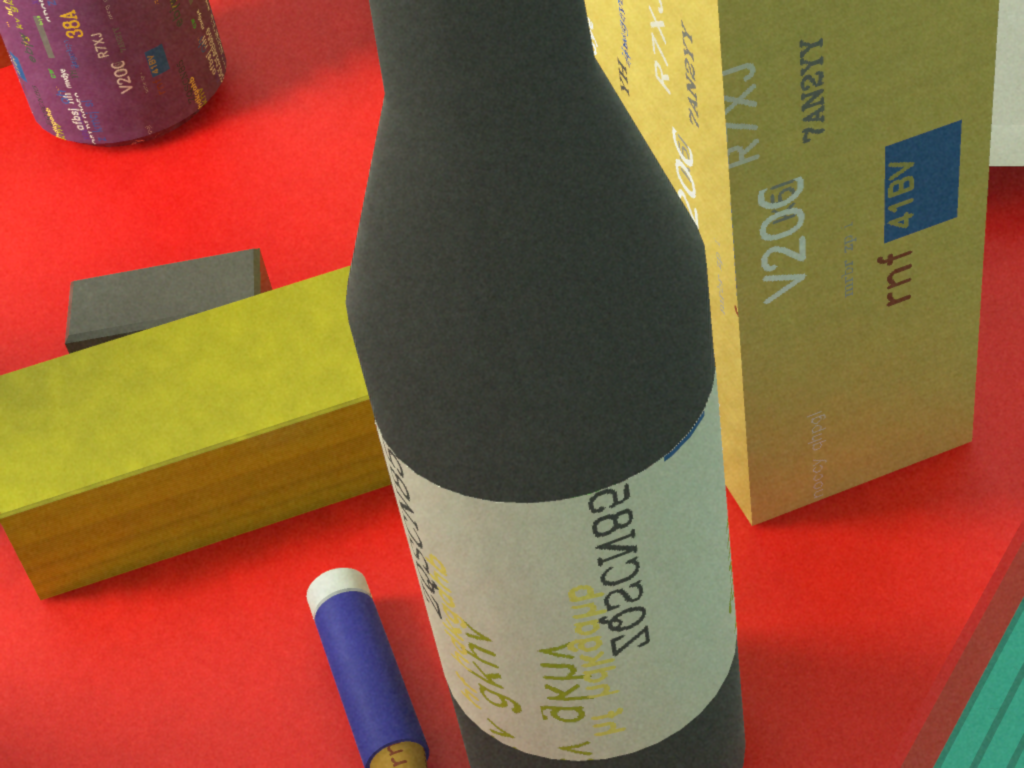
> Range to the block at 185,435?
It's about 435 mm away.
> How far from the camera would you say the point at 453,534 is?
Looks like 307 mm.
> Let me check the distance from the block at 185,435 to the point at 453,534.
I'd say 145 mm.
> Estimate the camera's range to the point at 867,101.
That's 358 mm.
